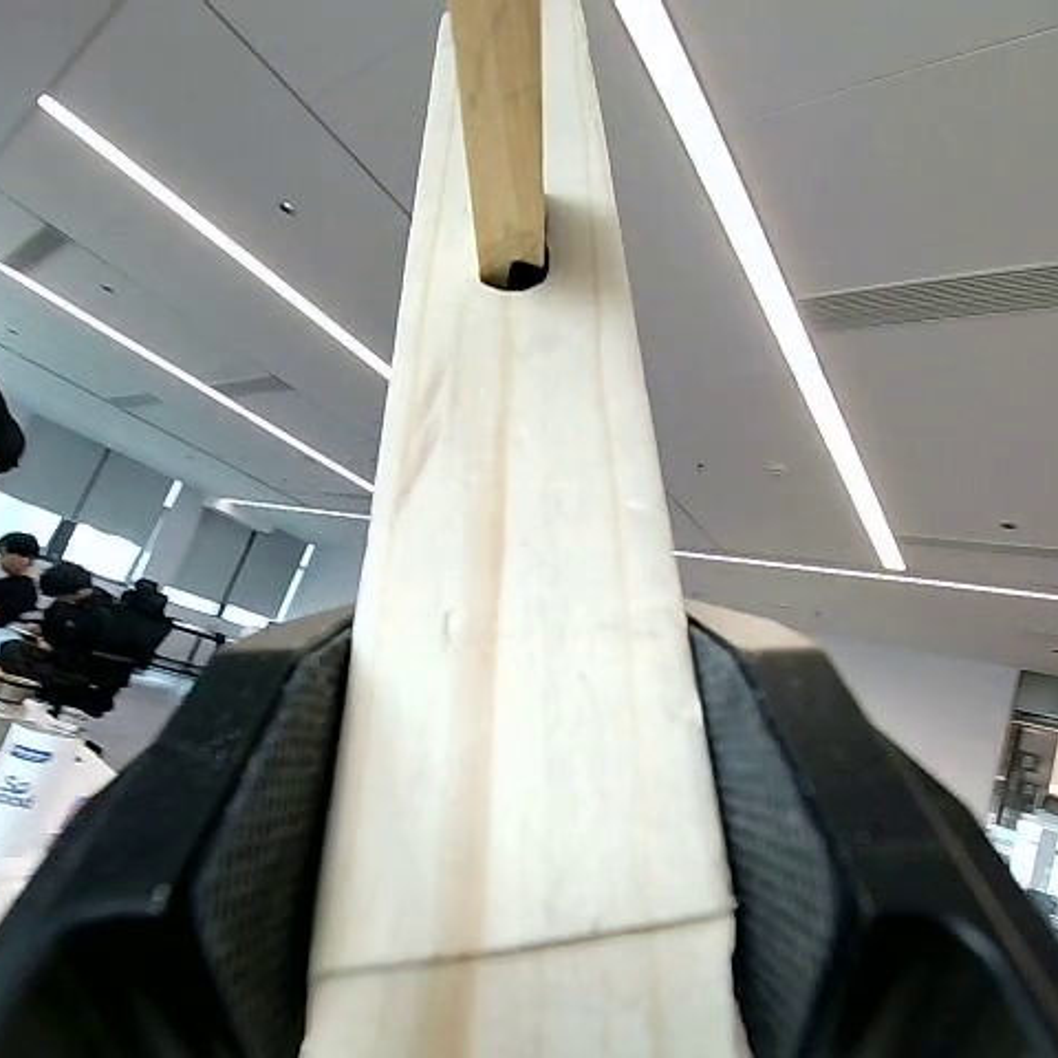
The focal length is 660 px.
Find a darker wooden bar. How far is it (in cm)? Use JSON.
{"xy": [499, 133], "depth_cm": 10.0}
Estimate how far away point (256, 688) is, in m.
0.067
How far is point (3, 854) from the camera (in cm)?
85.5
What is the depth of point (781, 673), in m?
0.068
